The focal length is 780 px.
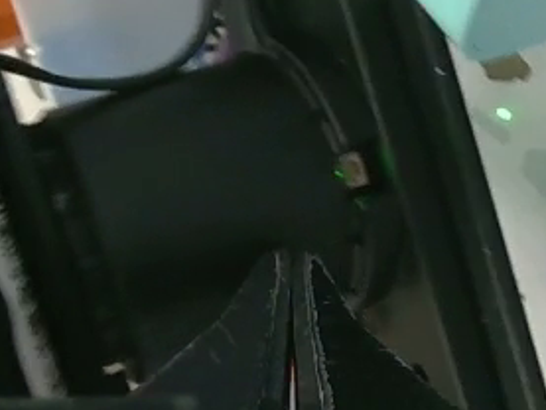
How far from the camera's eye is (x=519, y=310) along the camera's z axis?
152 millimetres

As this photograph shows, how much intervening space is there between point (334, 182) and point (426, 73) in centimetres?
2.8

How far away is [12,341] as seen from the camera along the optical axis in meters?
0.122

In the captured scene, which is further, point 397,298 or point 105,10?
point 105,10

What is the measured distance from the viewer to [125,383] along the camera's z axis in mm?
150

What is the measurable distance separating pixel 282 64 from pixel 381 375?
90 mm

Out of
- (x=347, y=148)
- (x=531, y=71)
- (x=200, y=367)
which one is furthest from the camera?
(x=347, y=148)

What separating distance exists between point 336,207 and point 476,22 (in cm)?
6.3

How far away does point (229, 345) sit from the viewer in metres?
0.097

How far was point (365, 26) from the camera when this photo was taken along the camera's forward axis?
5.89 inches

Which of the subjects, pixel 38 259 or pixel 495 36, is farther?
pixel 38 259

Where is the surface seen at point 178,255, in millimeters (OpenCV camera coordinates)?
(-18, 9, 146)

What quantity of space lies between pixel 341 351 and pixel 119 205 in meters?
0.063

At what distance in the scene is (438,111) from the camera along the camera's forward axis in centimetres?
14.9

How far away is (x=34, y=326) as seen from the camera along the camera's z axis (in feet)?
0.415

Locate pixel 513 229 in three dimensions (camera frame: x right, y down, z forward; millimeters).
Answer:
(46, 5, 147)

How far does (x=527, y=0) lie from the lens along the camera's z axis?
9.9 centimetres

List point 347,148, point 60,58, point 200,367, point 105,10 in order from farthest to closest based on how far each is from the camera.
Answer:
point 60,58
point 105,10
point 347,148
point 200,367

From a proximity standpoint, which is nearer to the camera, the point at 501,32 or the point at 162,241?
the point at 501,32

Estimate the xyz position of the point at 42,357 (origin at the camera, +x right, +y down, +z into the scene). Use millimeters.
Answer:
(-37, 24, 127)

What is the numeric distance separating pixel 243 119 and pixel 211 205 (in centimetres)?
1.9

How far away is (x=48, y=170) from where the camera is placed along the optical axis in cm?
14.1
